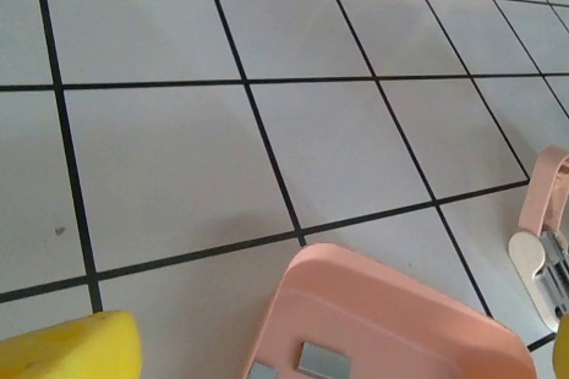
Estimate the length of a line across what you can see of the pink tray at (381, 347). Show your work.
Actual size: about 12.5 cm
Edge pixels: (255, 347), (525, 347)
Apparent size = 525 - 255 = 270 px
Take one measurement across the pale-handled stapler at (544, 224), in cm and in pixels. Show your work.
Actual size: about 10.9 cm
Edge pixels: (539, 155), (552, 331)
Apparent size = sqrt((552 - 539)^2 + (331 - 155)^2) = 176 px
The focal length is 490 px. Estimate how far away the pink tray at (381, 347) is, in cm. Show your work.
Depth = focal length * actual size / apparent size = 490 * 12.5 / 270 = 22.7 cm
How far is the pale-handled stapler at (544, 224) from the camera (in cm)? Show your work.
Depth = focal length * actual size / apparent size = 490 * 10.9 / 176 = 30.3 cm
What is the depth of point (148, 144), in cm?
24.5
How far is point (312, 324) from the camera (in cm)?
23.2
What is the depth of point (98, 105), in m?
0.24
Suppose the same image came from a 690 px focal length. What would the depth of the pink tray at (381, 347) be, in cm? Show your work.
Depth = focal length * actual size / apparent size = 690 * 12.5 / 270 = 31.9 cm
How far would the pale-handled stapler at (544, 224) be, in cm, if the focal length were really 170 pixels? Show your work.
Depth = focal length * actual size / apparent size = 170 * 10.9 / 176 = 10.5 cm
